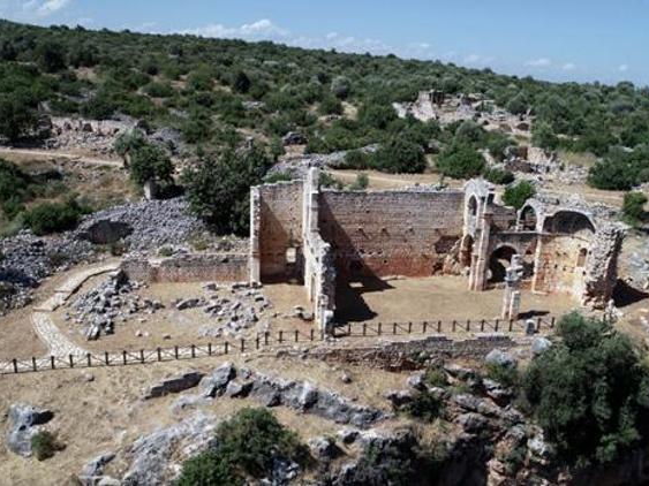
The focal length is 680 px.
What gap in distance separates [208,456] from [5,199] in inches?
1285

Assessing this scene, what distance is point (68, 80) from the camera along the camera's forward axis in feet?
254

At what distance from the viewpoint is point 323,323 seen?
27.5 meters

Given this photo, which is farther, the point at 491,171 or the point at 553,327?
the point at 491,171

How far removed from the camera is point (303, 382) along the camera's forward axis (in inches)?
975

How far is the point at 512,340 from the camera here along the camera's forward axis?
27.6 m

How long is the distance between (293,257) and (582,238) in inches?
552

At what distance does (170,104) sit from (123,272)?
43917 millimetres

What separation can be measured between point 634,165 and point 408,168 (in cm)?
1900

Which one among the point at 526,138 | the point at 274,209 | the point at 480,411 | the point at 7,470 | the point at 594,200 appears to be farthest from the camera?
the point at 526,138

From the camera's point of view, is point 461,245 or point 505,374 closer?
point 505,374

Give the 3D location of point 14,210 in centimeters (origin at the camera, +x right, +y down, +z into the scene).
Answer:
(-2015, -213, 4406)

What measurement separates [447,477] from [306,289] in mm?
11056

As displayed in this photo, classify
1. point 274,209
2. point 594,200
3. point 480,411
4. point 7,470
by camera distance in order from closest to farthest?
1. point 7,470
2. point 480,411
3. point 274,209
4. point 594,200

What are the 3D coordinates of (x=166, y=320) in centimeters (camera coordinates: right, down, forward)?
(-684, 337, 2944)

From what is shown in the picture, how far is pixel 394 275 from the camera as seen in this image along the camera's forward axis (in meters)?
35.1

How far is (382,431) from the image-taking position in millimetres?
23852

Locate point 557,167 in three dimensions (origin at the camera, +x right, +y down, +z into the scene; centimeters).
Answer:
(1963, -637, 5769)

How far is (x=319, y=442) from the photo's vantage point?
22.7 meters

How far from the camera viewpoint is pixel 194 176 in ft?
140

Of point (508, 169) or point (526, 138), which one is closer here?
point (508, 169)

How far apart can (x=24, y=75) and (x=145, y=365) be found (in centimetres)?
6135

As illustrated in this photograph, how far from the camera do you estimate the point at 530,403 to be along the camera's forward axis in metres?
26.1
